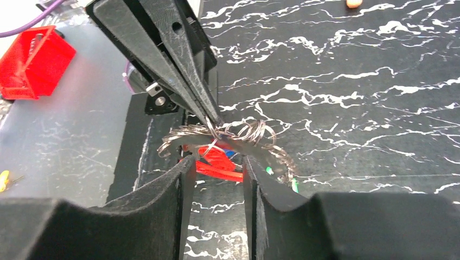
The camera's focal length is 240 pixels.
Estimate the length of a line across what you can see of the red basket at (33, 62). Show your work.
Actual size: about 20.0 cm
Edges: (8, 99), (58, 34)
Size in pixels = sqrt((58 - 8)^2 + (99 - 34)^2) = 82 px
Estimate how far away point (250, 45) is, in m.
0.456
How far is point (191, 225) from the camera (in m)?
0.332
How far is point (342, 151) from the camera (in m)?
0.320
